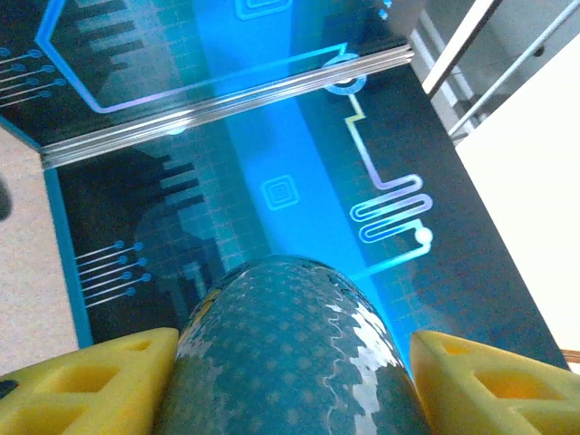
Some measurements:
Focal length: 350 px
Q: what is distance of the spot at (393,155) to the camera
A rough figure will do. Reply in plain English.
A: Roughly 0.88 m from the viewpoint.
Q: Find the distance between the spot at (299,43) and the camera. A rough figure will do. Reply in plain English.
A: That's 0.80 m.
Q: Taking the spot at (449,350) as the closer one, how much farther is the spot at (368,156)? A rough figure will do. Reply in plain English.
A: About 0.80 m further away.
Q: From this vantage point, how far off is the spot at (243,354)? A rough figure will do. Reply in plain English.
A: That's 0.08 m.
